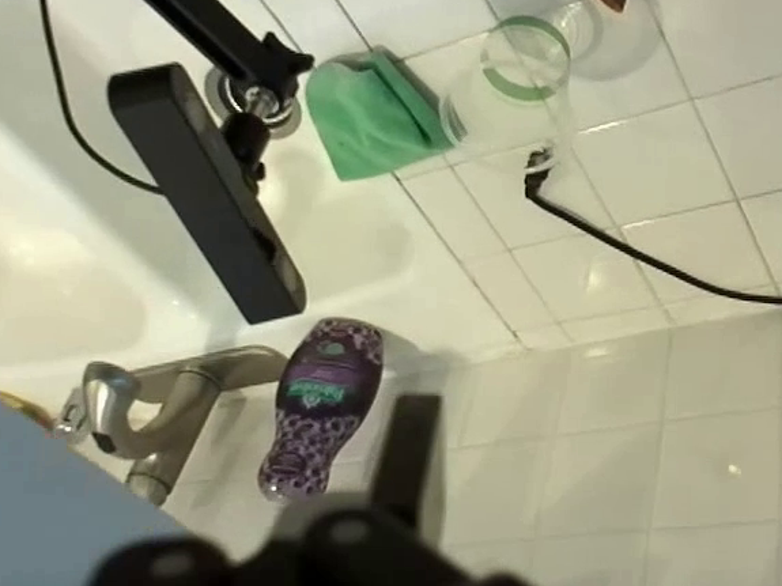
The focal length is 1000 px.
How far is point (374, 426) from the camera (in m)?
1.104
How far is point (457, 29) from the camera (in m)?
0.768
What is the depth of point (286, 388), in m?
1.028
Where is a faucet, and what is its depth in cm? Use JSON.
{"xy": [188, 382], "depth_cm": 121.4}
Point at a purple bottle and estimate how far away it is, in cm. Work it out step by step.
Pixel: (327, 389)
Edge pixels: (276, 397), (359, 425)
Span in the image = √((359 − 276)² + (425 − 397)²) = 88 px
Real span ≈ 8.8 cm
Depth = focal length × real span ÷ span in the image = 1000 × 8.8 ÷ 88 = 100.0 cm
